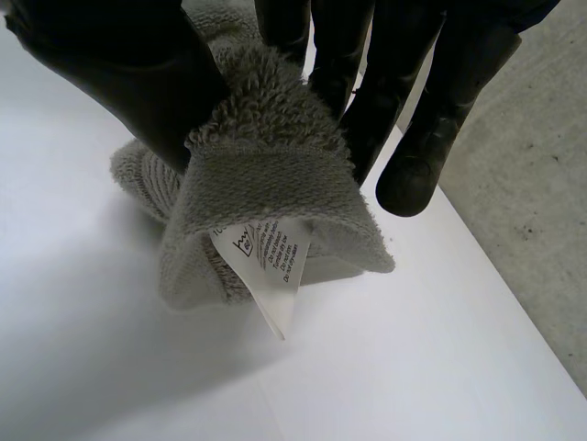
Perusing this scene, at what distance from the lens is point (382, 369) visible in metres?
0.372

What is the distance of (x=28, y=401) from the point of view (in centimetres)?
23.0

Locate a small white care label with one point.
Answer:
(265, 265)

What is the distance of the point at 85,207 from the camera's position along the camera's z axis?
0.304 m

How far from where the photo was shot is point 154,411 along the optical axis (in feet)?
0.847

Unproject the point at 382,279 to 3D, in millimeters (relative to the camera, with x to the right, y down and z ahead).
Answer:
(110, 75, 433)

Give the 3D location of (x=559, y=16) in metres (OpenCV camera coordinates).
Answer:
(0.402, -0.299, 0.535)

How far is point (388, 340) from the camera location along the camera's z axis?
39.4 cm

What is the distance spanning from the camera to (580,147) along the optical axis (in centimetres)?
52.7

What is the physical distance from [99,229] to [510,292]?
601 mm

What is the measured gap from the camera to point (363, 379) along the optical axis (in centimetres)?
35.4

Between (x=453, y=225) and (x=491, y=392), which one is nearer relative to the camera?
(x=491, y=392)

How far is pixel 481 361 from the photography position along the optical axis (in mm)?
452

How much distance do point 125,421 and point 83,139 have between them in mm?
241

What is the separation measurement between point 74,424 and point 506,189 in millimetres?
642

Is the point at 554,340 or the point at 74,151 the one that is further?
the point at 554,340

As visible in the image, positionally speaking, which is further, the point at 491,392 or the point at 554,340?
the point at 554,340

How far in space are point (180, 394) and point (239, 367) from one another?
0.052 m
